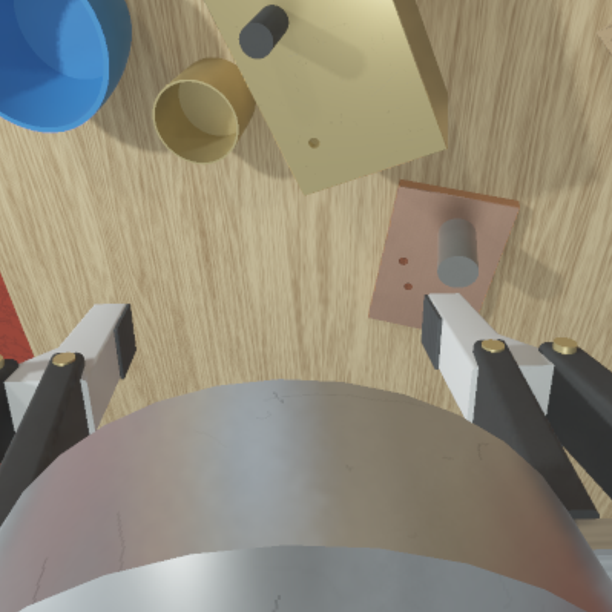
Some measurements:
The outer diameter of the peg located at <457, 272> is 24 mm.
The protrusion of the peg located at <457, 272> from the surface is 42 mm.
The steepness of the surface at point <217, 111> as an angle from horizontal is 0 deg.
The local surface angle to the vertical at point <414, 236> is 90 deg.
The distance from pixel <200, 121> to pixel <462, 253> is 186 mm.
